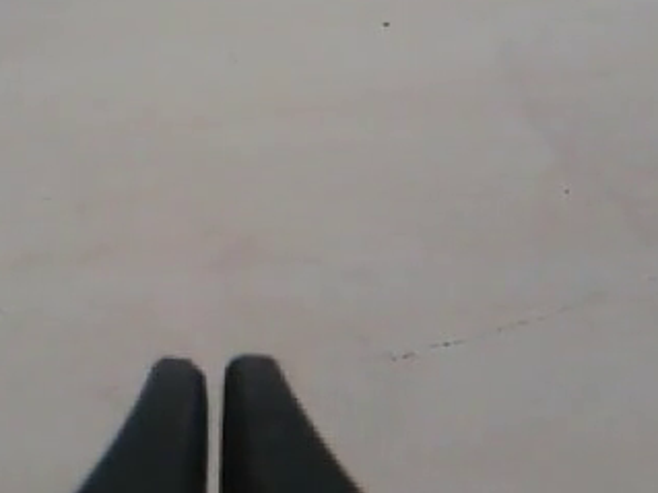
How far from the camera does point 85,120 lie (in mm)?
472

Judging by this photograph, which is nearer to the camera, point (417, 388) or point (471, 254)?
point (417, 388)

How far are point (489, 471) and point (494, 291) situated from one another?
7.7 centimetres

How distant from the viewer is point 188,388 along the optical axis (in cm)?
10.7

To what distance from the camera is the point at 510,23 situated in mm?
518

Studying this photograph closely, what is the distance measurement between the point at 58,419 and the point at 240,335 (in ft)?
0.23

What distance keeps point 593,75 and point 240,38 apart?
174 millimetres

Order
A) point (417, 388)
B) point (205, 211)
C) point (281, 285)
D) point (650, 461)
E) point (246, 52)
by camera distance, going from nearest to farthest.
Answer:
point (650, 461), point (417, 388), point (281, 285), point (205, 211), point (246, 52)

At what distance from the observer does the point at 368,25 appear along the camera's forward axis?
0.52 meters

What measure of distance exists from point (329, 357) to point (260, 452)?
261 millimetres

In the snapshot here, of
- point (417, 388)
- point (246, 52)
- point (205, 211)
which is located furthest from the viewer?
point (246, 52)

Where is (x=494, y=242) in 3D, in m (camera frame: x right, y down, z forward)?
(0.062, -0.002, 0.396)

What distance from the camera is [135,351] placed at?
0.36 m

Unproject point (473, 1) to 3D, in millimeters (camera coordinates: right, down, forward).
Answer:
(76, -129, 538)

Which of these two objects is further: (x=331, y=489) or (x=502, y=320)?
(x=502, y=320)

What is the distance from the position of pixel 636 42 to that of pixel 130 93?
243mm

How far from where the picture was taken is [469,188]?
421 mm

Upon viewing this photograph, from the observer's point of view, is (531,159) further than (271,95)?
No

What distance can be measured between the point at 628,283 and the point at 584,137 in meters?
0.09

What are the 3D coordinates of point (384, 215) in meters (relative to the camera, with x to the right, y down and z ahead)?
(0.022, -0.012, 0.410)

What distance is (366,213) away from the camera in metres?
0.41

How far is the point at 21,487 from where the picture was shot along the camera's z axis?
31.9 cm

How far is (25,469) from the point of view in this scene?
324 mm
